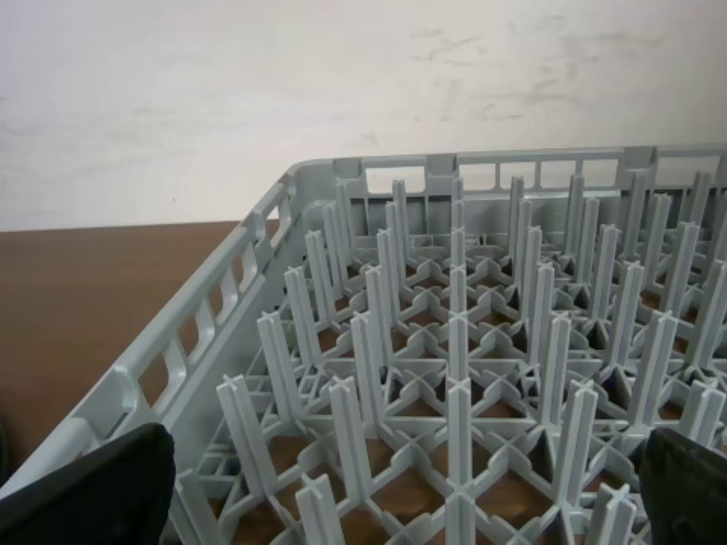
distance from camera to the spot at pixel 592,253 in centimeters? No need to be exact.
Roughly 43 cm from the viewpoint.
The spot at pixel 261,146: less than 40 cm from camera?
No
Give the depth of the spot at pixel 492,495 relative to the camera. (Unit: centimeters) No need to be exact.
26 cm from the camera.
is the spot at pixel 552,179 nearer to camera compared to the spot at pixel 430,450
No
Identify whichever of the spot at pixel 564,26 and the spot at pixel 0,49 lies farther from the camera.
The spot at pixel 0,49.
How distant is the spot at pixel 430,450 from the spot at pixel 592,253 in centimeters? No need to be exact.
Somewhere around 25 cm.
